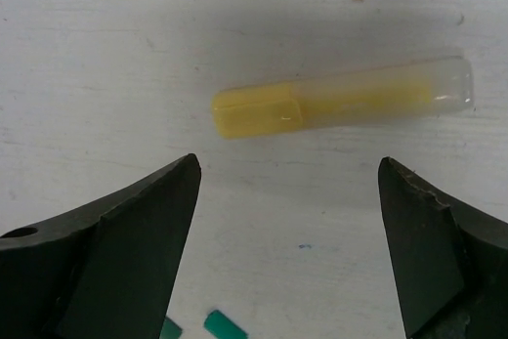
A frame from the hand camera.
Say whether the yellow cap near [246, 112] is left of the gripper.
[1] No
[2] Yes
2
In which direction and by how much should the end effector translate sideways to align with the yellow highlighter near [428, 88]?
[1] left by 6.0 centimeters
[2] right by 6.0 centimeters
2
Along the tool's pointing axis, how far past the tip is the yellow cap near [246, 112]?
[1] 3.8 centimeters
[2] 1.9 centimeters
1
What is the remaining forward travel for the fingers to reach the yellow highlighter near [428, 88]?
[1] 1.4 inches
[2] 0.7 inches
1
